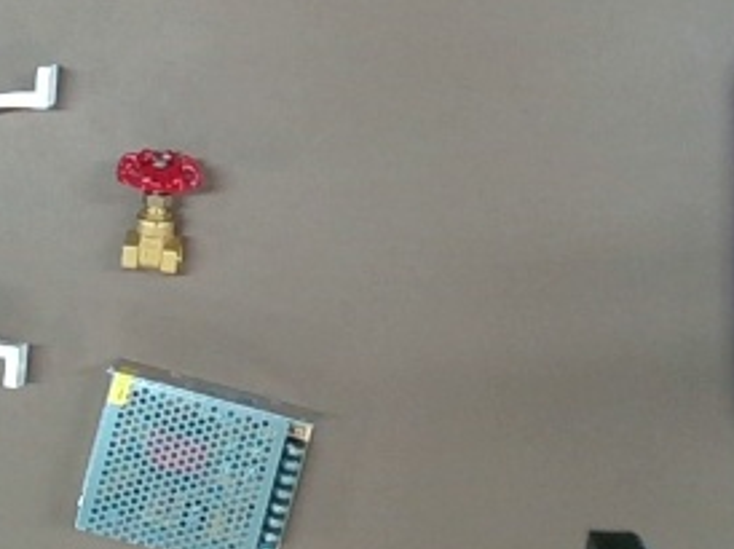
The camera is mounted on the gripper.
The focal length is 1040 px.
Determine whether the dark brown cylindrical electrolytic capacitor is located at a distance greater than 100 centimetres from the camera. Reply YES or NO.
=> No dark brown cylindrical electrolytic capacitor in view, so I can't say.
The surface at [472, 167] — depth in cm?
=> 66.2 centimetres
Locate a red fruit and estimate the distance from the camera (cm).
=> I can't see the red fruit here.
Find the distance between the surface at [622, 65] and the camera. Measure in cm.
=> 66.0 centimetres
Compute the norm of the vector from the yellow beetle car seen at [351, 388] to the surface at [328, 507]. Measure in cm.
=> I can't spot any yellow beetle car.
